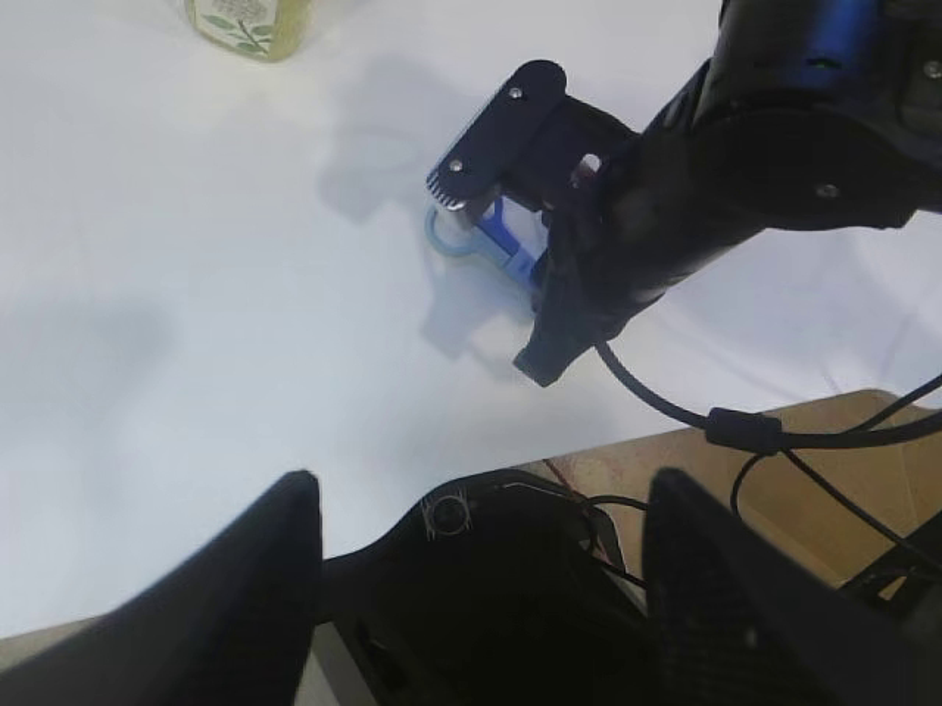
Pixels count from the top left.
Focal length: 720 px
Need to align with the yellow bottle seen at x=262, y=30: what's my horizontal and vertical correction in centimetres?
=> Left: 11.0 centimetres / up: 8.1 centimetres
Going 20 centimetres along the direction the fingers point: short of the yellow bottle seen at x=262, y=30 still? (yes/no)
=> Yes
